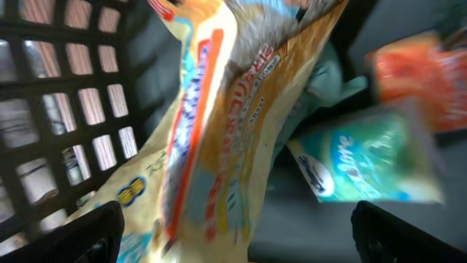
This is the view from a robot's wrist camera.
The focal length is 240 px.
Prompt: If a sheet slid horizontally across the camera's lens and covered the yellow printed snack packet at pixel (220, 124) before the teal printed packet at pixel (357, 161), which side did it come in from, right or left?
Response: Left.

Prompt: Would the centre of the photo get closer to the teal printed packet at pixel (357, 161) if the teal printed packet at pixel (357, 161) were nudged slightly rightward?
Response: No.

